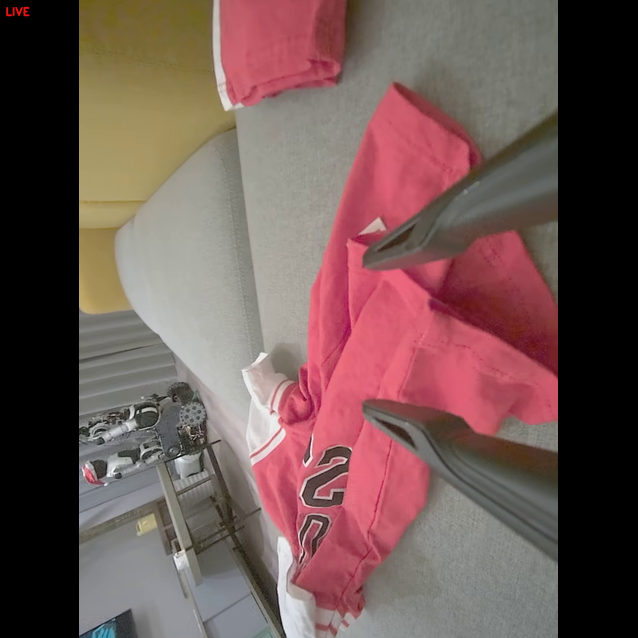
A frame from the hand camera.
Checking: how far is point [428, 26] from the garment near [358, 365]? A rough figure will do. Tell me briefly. The distance is about 172mm.
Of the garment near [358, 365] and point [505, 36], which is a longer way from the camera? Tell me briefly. The garment near [358, 365].
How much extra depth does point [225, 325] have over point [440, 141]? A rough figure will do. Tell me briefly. About 457mm further away.
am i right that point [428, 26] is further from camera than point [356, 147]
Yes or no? No
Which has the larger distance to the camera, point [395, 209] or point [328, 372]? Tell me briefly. Point [328, 372] lies farther out.
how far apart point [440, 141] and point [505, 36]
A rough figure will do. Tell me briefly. Somewhere around 44mm.
